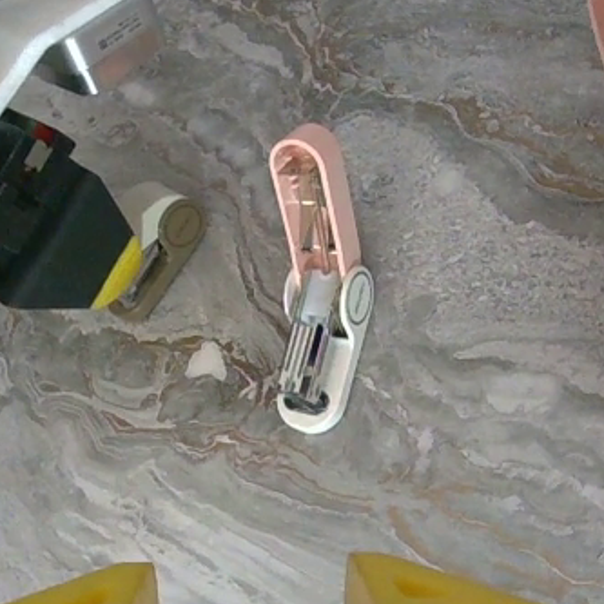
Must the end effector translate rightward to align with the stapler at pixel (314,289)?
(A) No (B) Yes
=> B
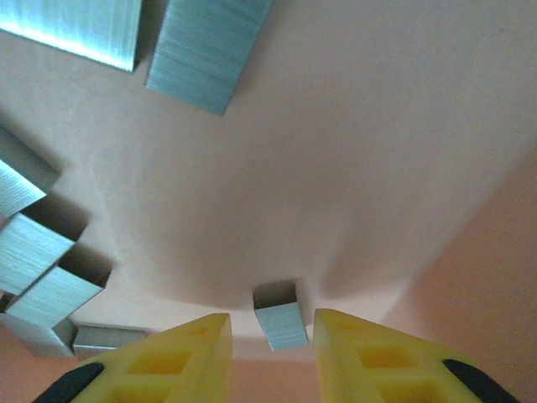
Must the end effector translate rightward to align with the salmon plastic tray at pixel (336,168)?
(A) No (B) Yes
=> B
